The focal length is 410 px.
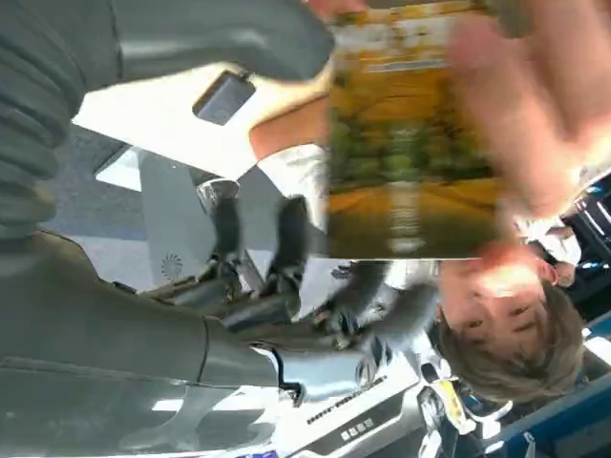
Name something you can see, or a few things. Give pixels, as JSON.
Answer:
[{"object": "card", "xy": [410, 143]}]

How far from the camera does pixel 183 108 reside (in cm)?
50.4

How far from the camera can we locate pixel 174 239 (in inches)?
60.18

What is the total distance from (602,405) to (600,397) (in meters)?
0.09

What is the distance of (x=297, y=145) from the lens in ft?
1.93

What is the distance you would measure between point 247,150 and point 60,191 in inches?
51.57

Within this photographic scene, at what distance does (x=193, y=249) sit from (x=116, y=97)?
1112mm

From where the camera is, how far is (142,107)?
0.47m

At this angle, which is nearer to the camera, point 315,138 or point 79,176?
point 315,138

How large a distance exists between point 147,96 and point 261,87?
0.468 ft

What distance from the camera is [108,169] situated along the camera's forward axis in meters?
1.63

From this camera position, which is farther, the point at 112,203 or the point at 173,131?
the point at 112,203

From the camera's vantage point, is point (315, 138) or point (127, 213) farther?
point (127, 213)

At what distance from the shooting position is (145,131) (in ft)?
1.66

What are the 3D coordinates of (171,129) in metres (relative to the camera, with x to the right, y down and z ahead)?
(-0.164, -0.123, 0.523)

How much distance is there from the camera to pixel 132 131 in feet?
1.62

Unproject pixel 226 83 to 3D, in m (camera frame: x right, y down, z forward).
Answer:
(-0.090, -0.169, 0.487)

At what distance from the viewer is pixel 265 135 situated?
1.963ft
